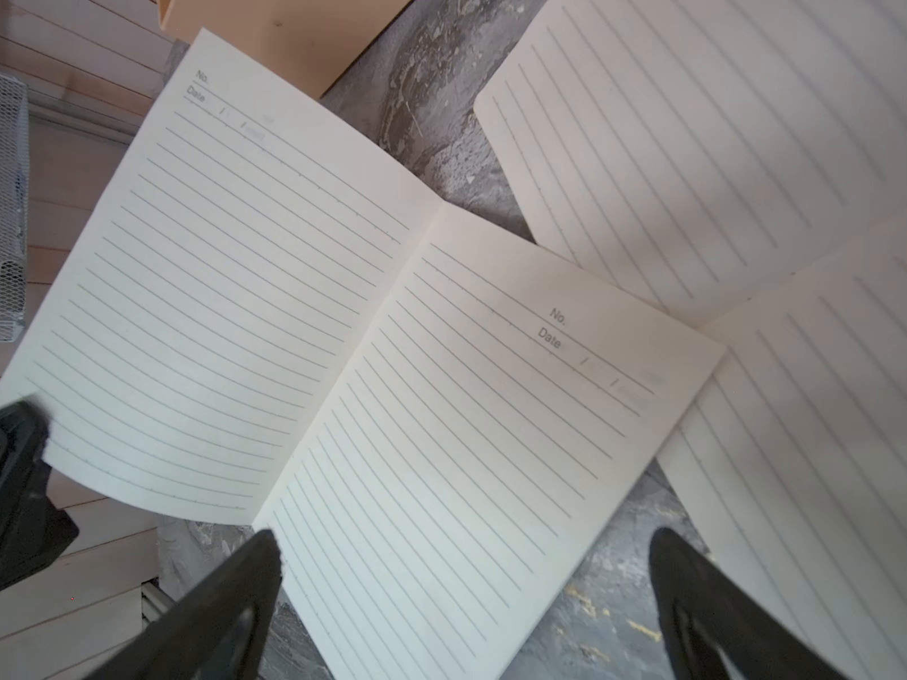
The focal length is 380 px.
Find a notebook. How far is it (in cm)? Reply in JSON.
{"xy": [356, 323], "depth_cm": 21.9}
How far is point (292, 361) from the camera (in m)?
0.211
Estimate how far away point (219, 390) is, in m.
0.199
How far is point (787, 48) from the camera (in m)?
0.114
